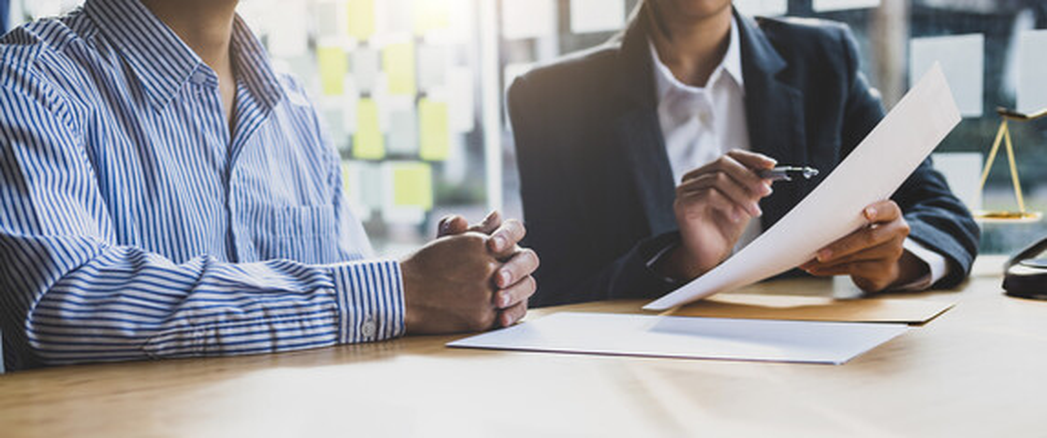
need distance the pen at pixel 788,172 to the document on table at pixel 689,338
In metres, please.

My estimate is 0.24 m.

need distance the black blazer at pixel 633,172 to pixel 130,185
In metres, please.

My estimate is 0.56 m.

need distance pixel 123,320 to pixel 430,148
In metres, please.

My estimate is 1.25 m.

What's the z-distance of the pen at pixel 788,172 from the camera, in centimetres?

It's 115 cm away.

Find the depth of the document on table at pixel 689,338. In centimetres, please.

97 cm from the camera.

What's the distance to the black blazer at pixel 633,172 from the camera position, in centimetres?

About 152 cm.

